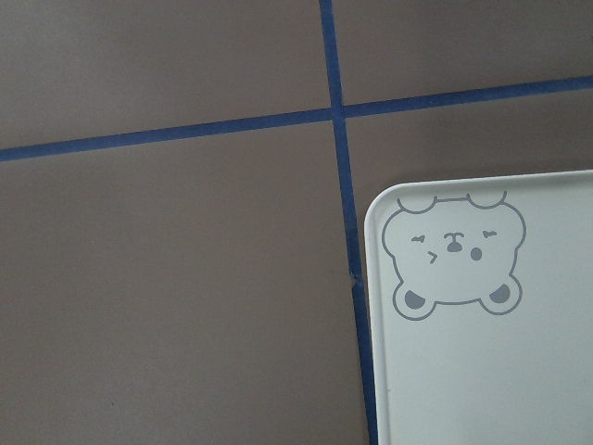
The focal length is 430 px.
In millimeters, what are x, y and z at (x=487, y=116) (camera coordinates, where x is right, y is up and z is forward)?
(151, 86, 341)

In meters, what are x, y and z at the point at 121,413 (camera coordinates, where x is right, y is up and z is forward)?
(-0.148, -0.159, 0.363)

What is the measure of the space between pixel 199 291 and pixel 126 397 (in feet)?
0.361

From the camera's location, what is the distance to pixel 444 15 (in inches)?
13.34

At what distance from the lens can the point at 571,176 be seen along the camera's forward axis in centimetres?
33.6

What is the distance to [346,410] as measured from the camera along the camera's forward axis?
1.165 ft

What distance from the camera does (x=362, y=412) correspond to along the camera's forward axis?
35.5 centimetres

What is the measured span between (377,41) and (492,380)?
0.287m

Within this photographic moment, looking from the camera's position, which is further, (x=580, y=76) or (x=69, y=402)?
(x=69, y=402)

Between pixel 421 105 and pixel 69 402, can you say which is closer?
pixel 421 105

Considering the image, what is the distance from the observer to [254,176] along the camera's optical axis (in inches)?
13.78

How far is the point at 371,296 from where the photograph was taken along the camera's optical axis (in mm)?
344

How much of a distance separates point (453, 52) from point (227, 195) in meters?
0.212

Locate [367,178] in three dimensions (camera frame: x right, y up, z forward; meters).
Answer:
(0.057, 0.037, 0.347)

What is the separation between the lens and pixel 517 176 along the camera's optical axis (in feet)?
1.082

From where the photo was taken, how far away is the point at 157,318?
359 millimetres

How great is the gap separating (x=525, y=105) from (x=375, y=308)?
0.655ft

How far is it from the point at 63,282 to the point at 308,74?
0.265m

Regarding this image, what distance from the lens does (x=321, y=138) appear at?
0.347 meters
